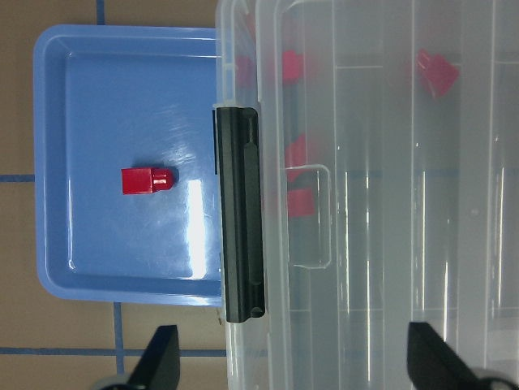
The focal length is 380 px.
In the end effector frame, the vertical misalignment between the approach axis and the lid at x=125, y=95 is 15 centimeters up.
In the photo, the lid at x=125, y=95 is found to the left of the gripper.
Projected onto the approach axis, the distance from the fingertips to the lid at x=125, y=95 comes to 33 centimeters.
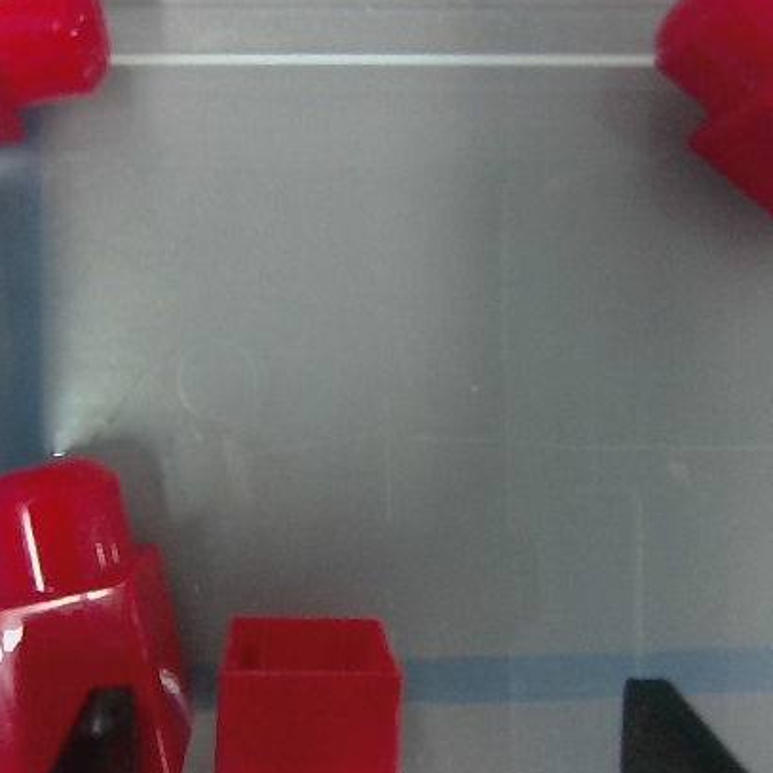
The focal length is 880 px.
In the end effector frame, the vertical misalignment between the approach axis and the red block at x=312, y=686 is 1 centimeter up.
In the photo, the red block at x=312, y=686 is found to the left of the gripper.
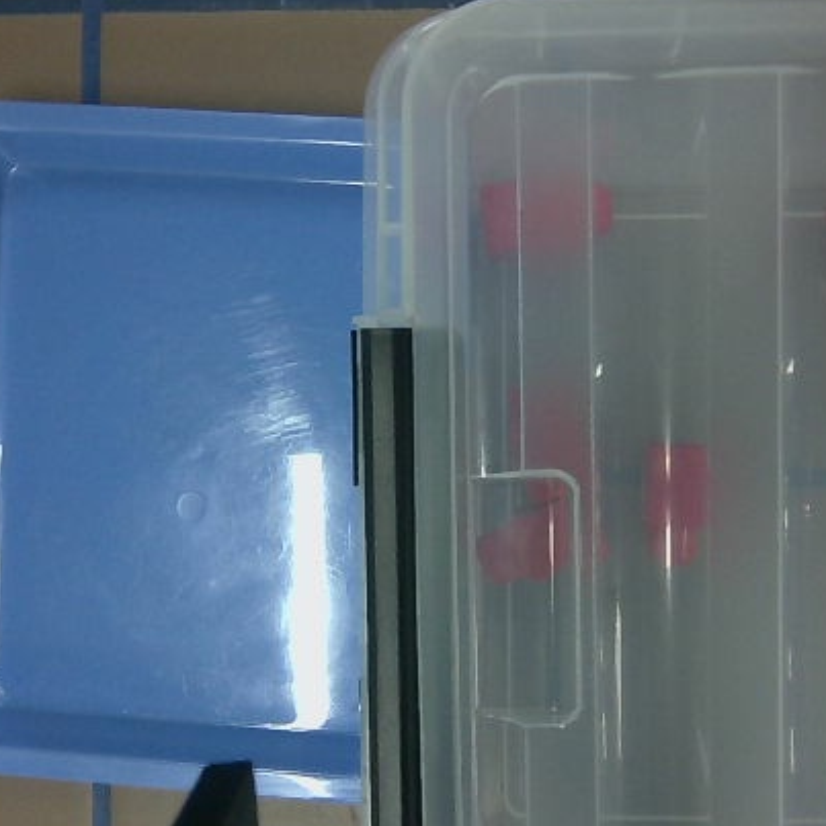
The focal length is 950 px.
In the photo, the lid at x=136, y=576 is found to the left of the gripper.
